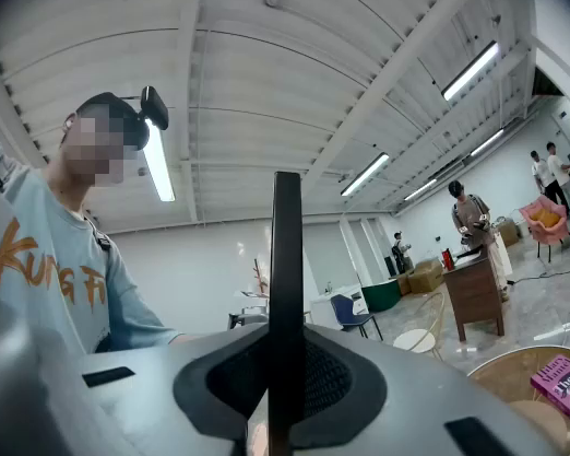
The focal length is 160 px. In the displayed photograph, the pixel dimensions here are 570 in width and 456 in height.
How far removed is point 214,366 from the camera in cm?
5.0

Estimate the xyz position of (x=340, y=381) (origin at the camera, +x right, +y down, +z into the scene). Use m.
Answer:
(0.024, 0.065, 0.052)

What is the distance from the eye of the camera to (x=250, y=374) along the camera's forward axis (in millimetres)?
66

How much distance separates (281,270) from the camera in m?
0.096

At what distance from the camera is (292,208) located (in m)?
0.113

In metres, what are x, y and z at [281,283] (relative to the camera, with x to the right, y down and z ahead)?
(-0.002, 0.032, 0.093)

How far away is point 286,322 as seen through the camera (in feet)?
0.274

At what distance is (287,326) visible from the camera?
8.3cm

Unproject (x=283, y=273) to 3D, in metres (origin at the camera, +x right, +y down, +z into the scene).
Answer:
(-0.001, 0.027, 0.095)

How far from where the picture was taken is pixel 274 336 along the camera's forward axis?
8.2cm

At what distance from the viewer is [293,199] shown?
0.116m

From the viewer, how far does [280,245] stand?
102 mm
